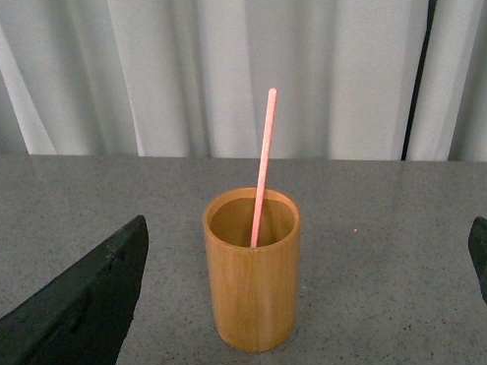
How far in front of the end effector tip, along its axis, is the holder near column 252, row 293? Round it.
About 0.13 m.

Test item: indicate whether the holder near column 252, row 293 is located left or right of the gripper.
Left.

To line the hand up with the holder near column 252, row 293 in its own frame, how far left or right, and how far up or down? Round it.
Left: 0.02 m, down: 0.20 m.

